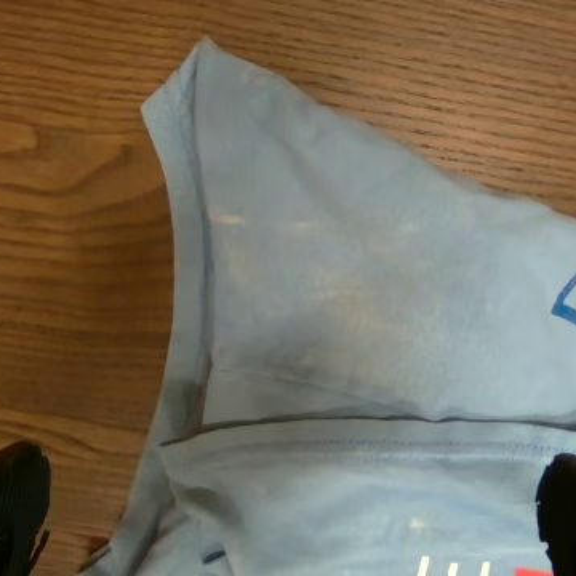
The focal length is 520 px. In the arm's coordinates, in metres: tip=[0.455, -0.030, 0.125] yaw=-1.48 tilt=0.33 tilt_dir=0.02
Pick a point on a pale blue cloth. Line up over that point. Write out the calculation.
Pale blue cloth: pixel (432, 336)
Spot straight below the gripper: (289, 330)
Error right in the image: about 0.059 m
Error up in the image: about 0.000 m
Image right, in the arm's axes = (cos(yaw), sin(yaw)) = (cos(-1.48), sin(-1.48)) = (0.091, -0.996)
Image up, in the arm's axes = (-sin(yaw), cos(yaw)) = (0.996, 0.091)
Move = error right * image right + error up * image up = 0.059 * (0.091, -0.996) + 0.000 * (0.996, 0.091) = (0.005, -0.059) m
Goal = tip + move = (0.455, -0.030) + (0.005, -0.059) = (0.460, -0.089) m
Length of the move = sqrt(0.005^2 + (-0.059)^2) = 0.059 m
Lined up to begin with (within 0.02 m)? 0.059 >= 0.02, so no
